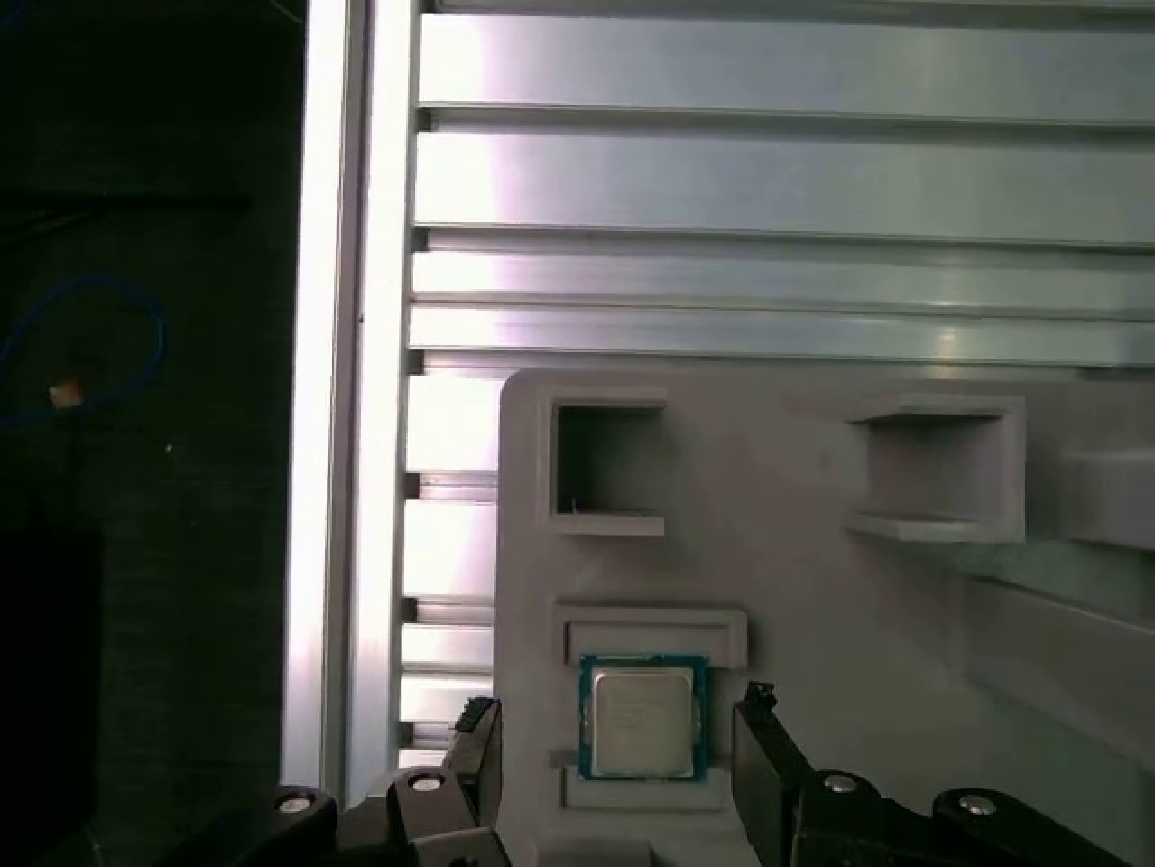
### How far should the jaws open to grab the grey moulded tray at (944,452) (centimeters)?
4.6 centimeters

